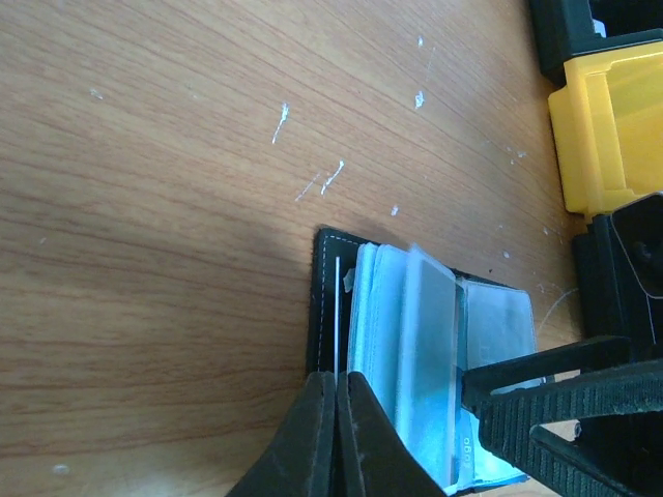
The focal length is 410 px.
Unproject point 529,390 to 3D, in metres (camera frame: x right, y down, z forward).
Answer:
(0.064, 0.045, 0.127)

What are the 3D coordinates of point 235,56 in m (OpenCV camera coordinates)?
(-0.033, -0.069, 0.144)

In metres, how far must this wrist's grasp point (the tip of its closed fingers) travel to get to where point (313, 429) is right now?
0.030

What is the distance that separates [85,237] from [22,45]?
5.2 cm

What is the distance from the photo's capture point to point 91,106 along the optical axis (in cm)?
11.1

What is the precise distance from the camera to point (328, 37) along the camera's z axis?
178mm

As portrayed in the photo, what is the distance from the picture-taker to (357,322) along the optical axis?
0.144 m

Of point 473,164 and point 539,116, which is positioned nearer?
point 473,164

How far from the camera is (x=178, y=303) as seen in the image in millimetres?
118

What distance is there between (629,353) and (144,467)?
0.625ft

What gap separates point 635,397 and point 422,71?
0.181 m

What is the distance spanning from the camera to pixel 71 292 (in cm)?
10.1

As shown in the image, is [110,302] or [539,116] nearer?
[110,302]

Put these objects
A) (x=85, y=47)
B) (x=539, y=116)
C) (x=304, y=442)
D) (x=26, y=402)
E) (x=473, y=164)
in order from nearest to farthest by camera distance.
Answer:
1. (x=304, y=442)
2. (x=26, y=402)
3. (x=85, y=47)
4. (x=473, y=164)
5. (x=539, y=116)

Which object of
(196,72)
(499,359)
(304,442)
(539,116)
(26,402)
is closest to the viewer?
(304,442)

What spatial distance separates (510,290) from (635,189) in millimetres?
285

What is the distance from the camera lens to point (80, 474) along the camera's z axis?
9.6 cm

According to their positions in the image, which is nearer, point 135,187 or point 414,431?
point 135,187

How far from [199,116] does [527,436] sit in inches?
5.71

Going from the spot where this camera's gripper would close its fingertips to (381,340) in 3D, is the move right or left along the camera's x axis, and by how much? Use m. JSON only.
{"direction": "right", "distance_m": 0.018}

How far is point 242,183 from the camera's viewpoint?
0.138m

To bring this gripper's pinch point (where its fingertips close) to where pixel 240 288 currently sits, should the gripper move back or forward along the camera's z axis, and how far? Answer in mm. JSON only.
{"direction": "forward", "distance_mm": 36}

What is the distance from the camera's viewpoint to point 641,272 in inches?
6.81

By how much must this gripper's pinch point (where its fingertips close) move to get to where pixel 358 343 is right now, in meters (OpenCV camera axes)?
(0.009, -0.002, 0.048)

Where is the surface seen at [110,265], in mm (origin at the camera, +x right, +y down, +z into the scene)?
(-58, 4, 107)

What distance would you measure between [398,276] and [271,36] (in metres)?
0.106

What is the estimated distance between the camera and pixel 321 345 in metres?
0.144
